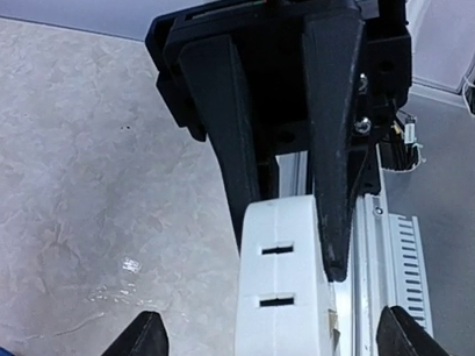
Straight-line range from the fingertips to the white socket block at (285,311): 2.6 centimetres.
